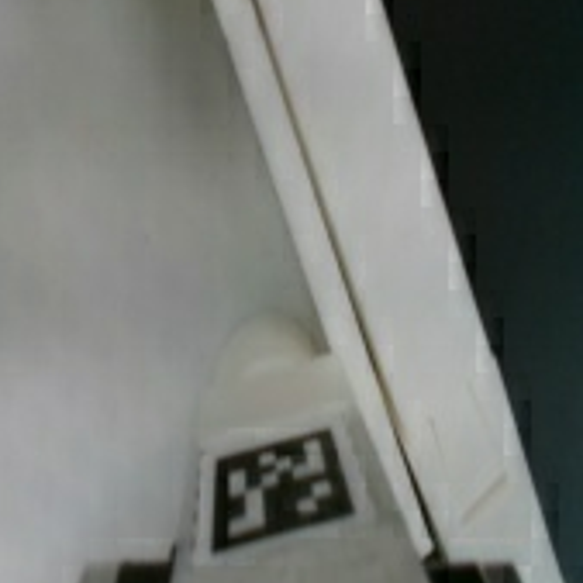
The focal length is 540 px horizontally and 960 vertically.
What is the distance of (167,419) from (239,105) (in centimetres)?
5.0

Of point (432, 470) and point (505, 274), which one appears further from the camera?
point (505, 274)

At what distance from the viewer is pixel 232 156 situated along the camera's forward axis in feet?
0.443

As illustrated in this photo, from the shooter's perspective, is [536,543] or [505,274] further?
[505,274]

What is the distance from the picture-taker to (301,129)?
0.110m

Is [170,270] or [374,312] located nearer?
[374,312]

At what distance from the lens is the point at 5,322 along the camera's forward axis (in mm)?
135

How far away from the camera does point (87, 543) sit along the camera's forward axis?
0.144 m

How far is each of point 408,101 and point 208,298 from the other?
5.7cm

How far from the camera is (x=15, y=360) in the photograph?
13.6cm

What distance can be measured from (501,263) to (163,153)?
88 mm

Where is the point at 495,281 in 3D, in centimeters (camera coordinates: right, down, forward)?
(5.3, -0.1, 14.6)

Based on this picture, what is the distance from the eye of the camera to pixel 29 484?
140 mm

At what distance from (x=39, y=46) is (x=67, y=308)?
36 mm

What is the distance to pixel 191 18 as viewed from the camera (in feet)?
0.428

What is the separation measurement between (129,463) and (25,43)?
64 mm

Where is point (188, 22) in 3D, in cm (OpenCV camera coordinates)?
(-2.5, -3.6, 13.0)

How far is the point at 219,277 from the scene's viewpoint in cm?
13.8

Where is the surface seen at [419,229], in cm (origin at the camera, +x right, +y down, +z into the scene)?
(2.6, -0.7, 11.5)

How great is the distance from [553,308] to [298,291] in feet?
0.223

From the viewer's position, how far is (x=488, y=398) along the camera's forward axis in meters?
0.120
